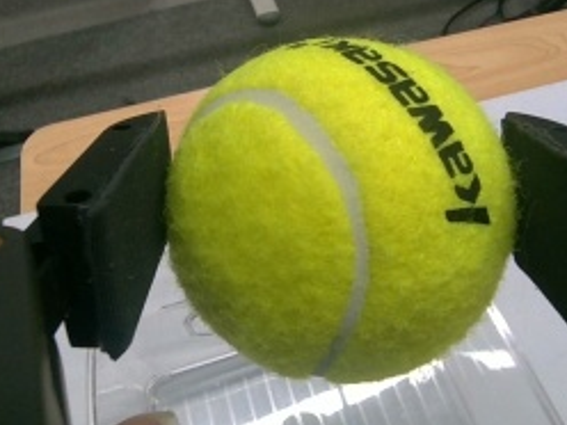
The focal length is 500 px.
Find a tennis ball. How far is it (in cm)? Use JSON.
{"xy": [339, 204], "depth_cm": 6.3}
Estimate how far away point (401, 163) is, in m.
0.06
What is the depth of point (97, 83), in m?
1.38
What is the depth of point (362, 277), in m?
0.07
